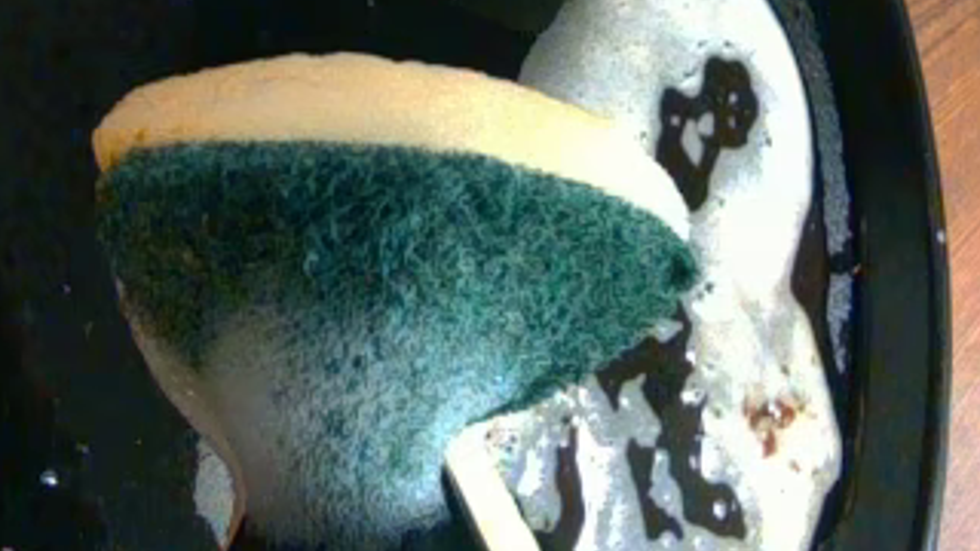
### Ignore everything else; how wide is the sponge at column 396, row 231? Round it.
0.04 m

